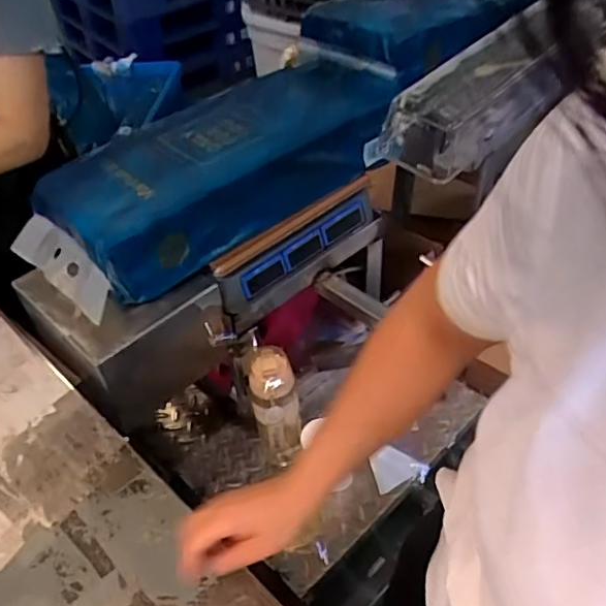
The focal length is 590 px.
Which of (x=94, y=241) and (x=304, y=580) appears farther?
(x=304, y=580)

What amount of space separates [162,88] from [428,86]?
6.737ft

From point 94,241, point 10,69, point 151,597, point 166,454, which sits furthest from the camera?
point 166,454

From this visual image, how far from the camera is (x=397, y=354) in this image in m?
0.486

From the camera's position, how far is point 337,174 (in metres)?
0.926

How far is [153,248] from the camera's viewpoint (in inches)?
29.34

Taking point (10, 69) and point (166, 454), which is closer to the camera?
point (10, 69)

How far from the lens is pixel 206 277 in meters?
0.817

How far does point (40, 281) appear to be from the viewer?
82.6cm

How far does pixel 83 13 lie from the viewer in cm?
217.3

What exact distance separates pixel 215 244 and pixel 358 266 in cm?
71.5

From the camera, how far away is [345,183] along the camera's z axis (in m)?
0.941

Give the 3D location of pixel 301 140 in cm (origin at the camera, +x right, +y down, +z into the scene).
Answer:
(-0.2, -23.0, 85.6)

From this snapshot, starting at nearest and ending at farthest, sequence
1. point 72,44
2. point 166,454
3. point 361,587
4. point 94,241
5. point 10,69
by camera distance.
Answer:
1. point 94,241
2. point 10,69
3. point 166,454
4. point 361,587
5. point 72,44

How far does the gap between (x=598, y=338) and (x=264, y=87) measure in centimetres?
81.7

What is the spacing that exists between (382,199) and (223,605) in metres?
1.199

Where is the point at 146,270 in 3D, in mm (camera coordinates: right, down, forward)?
(-203, -41, 758)

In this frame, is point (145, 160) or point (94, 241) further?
point (145, 160)

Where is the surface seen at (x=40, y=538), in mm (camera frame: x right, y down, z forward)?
(-285, 256, 616)

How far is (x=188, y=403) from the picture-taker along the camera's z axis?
3.595 ft

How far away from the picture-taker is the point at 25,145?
2.989 ft

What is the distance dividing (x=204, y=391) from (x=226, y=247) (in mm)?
374

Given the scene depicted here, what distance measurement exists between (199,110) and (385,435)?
61.9 centimetres
